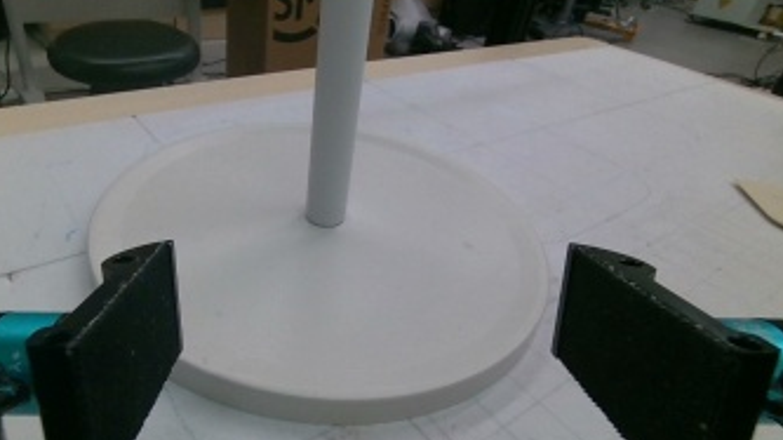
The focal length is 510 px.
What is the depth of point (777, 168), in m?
0.387
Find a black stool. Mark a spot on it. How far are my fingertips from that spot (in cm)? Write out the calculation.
Where the fingertips would meet: at (361, 281), depth ≈ 11.4 cm
Black stool: at (121, 55), depth ≈ 102.9 cm
Forward = object depth - fingertip depth = 102.9 - 11.4 = 91.5 cm
Right of the fingertips ≈ -40.8 cm
Down from the fingertips ≈ -39.6 cm
Straight-line distance = √(forward² + right² + down²) = √(91.5² + (-40.8)² + (-39.6)²) = 107.7 cm
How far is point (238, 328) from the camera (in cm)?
18.3
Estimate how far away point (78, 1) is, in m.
1.703
